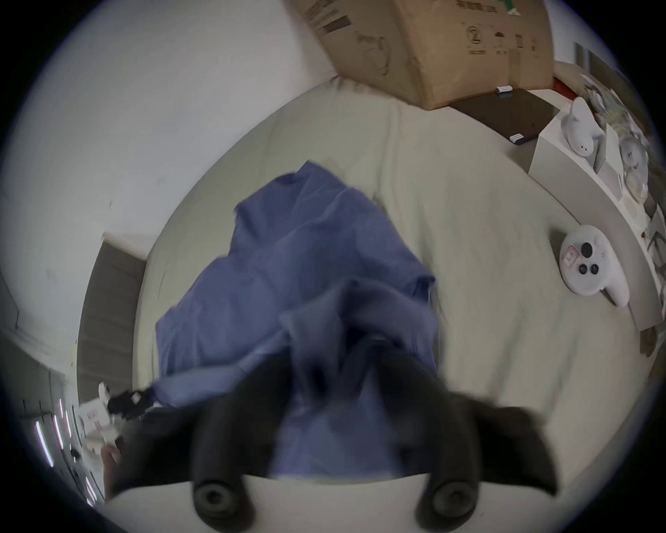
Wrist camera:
which farther the spot at (477, 324) vs the spot at (171, 323):
the spot at (171, 323)
the spot at (214, 250) depth from viewpoint:
356 mm
the spot at (502, 314) distance from lens:
126 mm
distance from camera to the spot at (198, 140):
603 mm
depth at the spot at (481, 165):
179 mm
